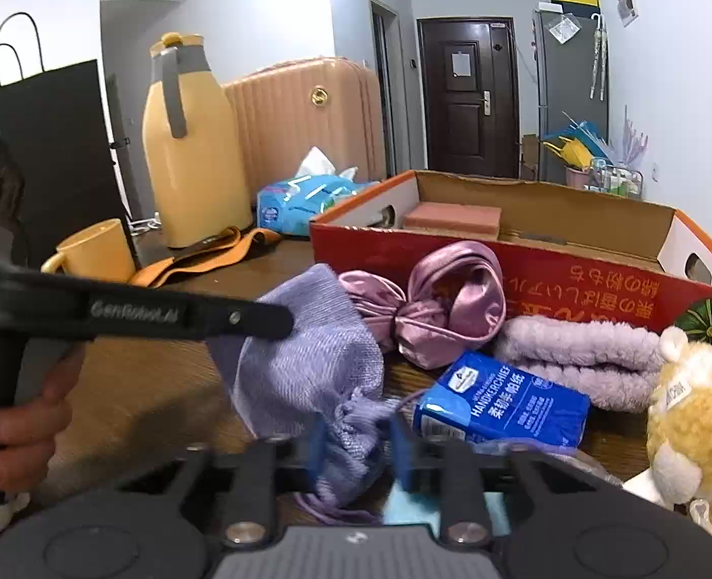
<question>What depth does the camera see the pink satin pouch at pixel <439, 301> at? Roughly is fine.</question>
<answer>roughly 0.21 m</answer>
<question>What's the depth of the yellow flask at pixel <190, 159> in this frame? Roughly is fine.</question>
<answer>roughly 0.44 m</answer>
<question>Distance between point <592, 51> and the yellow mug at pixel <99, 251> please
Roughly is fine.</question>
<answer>roughly 3.09 m</answer>
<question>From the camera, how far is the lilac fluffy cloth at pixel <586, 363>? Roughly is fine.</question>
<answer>roughly 0.16 m</answer>
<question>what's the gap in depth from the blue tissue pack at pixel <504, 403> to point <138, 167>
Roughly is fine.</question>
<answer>roughly 3.44 m</answer>
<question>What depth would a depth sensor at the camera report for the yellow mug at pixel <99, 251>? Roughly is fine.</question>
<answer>roughly 0.37 m</answer>
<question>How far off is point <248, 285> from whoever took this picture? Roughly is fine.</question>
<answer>roughly 0.36 m</answer>
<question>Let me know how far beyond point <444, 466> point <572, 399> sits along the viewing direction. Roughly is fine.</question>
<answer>roughly 0.07 m</answer>
